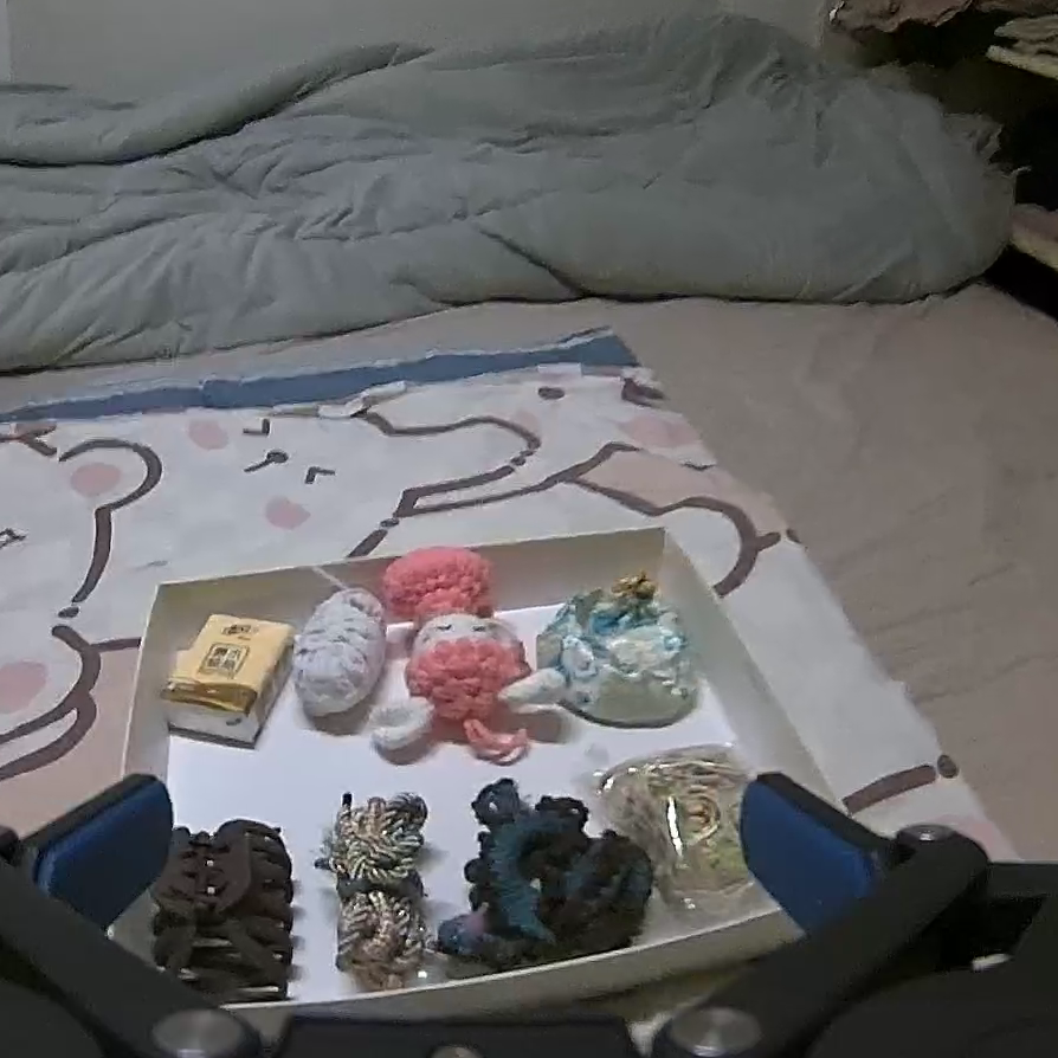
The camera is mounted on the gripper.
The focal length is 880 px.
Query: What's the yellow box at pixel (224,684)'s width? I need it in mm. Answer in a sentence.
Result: Measured across, the yellow box at pixel (224,684) comes to 62 millimetres.
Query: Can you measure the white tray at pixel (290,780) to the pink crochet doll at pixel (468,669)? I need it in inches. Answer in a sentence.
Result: Taking depth into account, the white tray at pixel (290,780) and the pink crochet doll at pixel (468,669) are 4 inches apart.
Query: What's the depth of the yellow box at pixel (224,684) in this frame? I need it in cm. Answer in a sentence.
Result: The range from the camera to the yellow box at pixel (224,684) is 47 centimetres.
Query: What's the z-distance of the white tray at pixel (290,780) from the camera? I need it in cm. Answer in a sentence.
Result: The white tray at pixel (290,780) is at a depth of 45 centimetres.
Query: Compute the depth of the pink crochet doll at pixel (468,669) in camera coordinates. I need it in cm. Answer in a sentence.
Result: Measured from the camera, the pink crochet doll at pixel (468,669) is 45 centimetres away.
